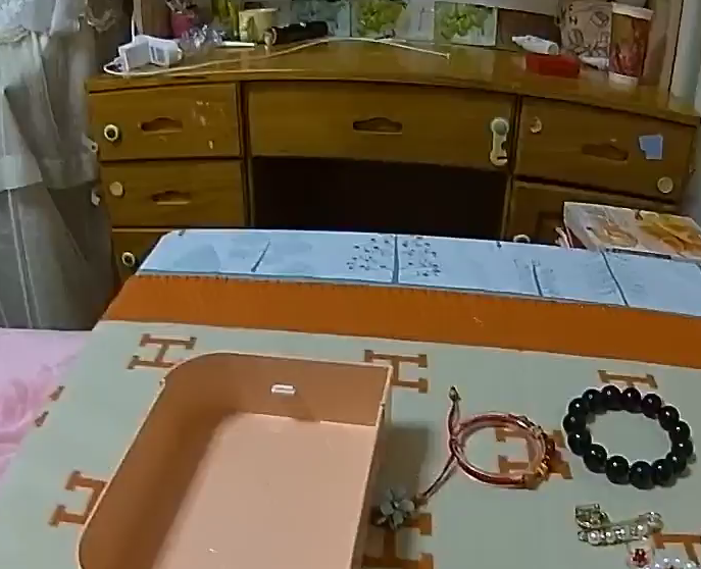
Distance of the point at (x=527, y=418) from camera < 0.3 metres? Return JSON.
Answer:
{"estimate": false}
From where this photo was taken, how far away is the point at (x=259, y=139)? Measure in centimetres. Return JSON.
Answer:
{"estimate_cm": 118.1}
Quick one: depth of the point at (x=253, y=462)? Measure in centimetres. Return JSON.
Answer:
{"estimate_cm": 35.8}
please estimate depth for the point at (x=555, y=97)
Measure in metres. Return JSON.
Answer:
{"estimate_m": 1.051}
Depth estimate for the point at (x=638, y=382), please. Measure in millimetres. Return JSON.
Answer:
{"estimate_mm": 426}
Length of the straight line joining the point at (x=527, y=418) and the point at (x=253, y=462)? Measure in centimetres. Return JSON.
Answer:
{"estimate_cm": 17.4}
